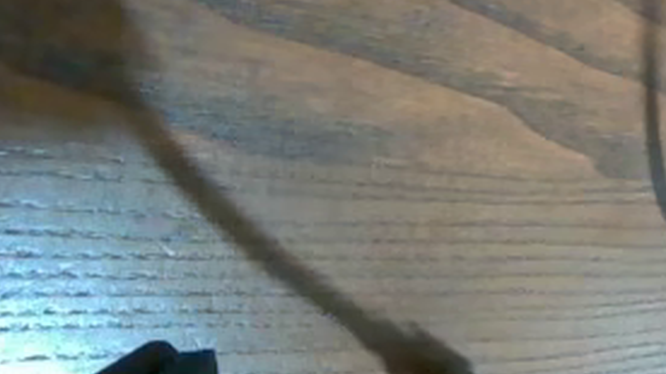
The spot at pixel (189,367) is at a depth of 10.9 centimeters.
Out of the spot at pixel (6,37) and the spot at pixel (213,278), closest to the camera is the spot at pixel (6,37).
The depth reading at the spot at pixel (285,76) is 13.4 centimeters.
